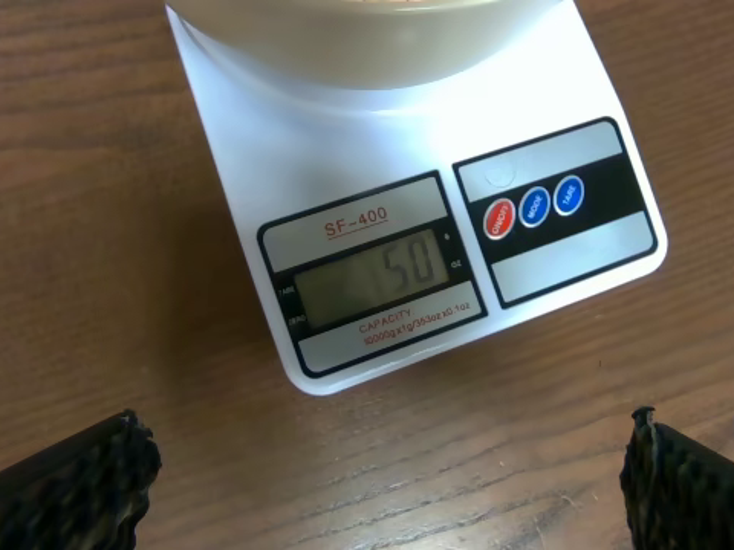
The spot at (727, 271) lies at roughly 19.6 centimetres from the camera.
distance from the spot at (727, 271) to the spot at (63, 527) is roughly 23.1 centimetres
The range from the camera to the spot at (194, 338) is 18.3 centimetres.
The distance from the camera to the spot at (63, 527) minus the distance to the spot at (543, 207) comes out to -10.1 centimetres.
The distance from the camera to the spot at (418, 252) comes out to 17.3 centimetres.
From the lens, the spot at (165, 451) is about 17.6 centimetres away.
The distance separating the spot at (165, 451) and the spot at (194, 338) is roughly 4.0 centimetres.
